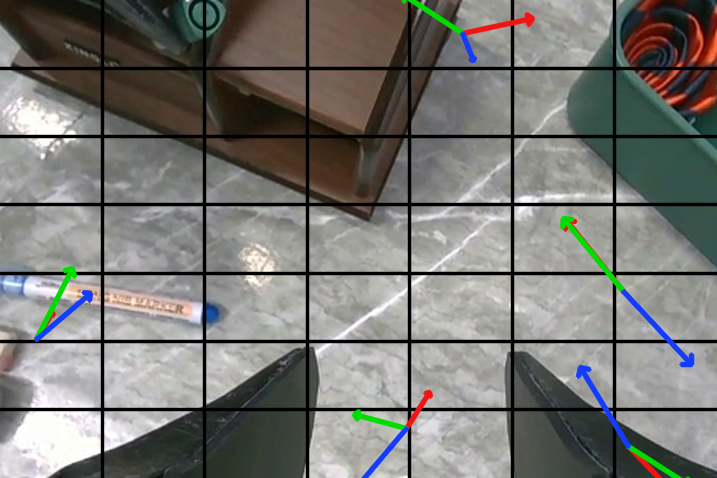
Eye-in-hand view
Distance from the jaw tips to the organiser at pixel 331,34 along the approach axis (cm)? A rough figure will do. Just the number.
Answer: 17
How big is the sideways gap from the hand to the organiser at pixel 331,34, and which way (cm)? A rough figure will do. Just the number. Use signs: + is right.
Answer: -4
